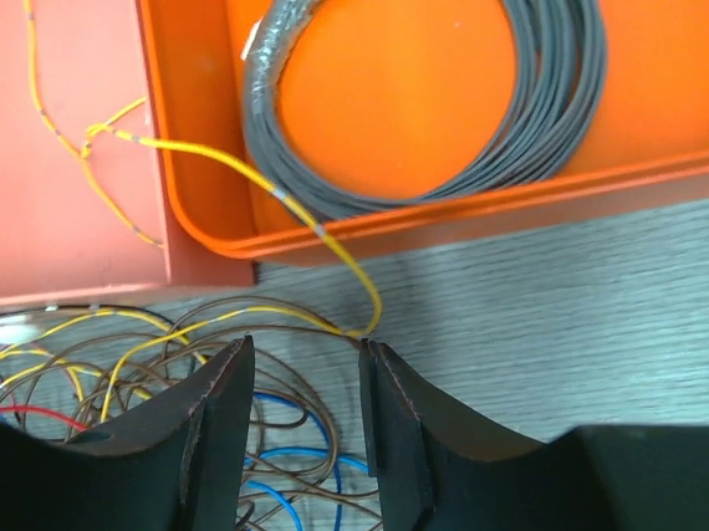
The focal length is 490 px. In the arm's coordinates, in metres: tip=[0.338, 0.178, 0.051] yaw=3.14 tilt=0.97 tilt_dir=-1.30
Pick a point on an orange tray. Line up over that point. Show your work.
Orange tray: pixel (396, 87)
Spot straight below the gripper: (342, 350)
Offset right in the image ≈ 0.022 m
Offset up in the image ≈ 0.095 m
Image right, in the arm's axes = (cos(yaw), sin(yaw)) = (cos(3.14), sin(3.14)) = (-1.000, 0.002)
Image up, in the arm's axes = (-sin(yaw), cos(yaw)) = (-0.002, -1.000)
Move = offset right × image right + offset up × image up = 0.022 × (-1.000, 0.002) + 0.095 × (-0.002, -1.000) = (-0.022, -0.095) m
New position = tip + move = (0.338, 0.178) + (-0.022, -0.095) = (0.316, 0.083) m
Length of the move = √((-0.022)² + (-0.095)²) = 0.098 m
Lined up to begin with (within 0.02 m)? 0.098 ≥ 0.02, so no
